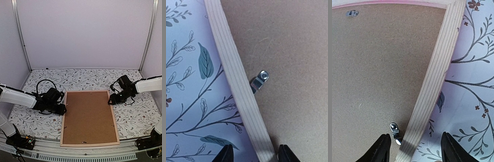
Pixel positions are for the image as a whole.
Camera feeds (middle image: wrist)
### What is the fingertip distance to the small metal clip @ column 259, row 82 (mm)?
57

